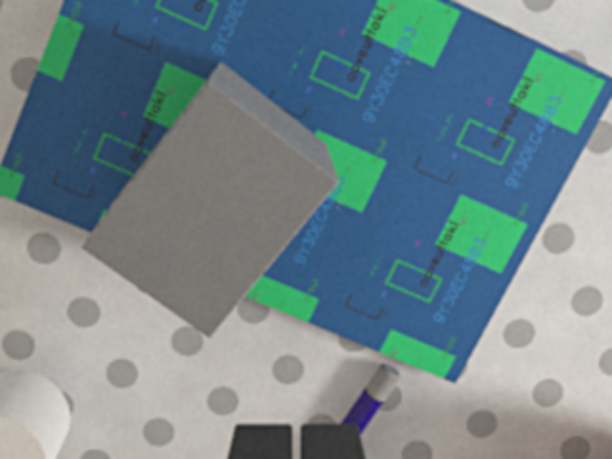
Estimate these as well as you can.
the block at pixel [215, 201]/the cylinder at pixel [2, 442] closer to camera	block
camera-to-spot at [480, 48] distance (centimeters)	32.6
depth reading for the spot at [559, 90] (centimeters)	33.2
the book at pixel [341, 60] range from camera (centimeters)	32.5
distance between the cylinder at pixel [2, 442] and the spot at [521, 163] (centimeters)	24.1
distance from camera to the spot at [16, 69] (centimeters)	33.0
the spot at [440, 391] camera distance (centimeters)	38.1
